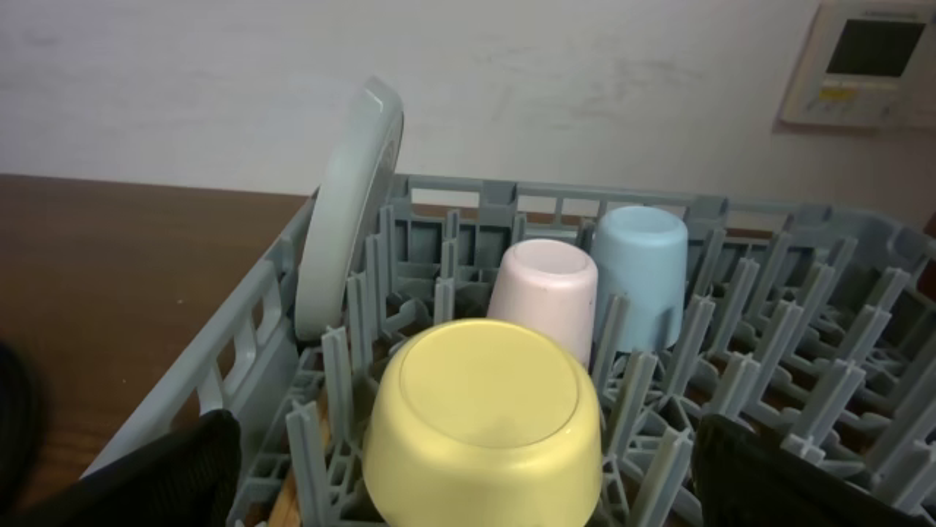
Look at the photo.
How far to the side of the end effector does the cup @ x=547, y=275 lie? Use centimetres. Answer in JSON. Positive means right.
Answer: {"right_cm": 4.6}
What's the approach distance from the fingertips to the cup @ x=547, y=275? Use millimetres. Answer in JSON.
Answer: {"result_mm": 170}
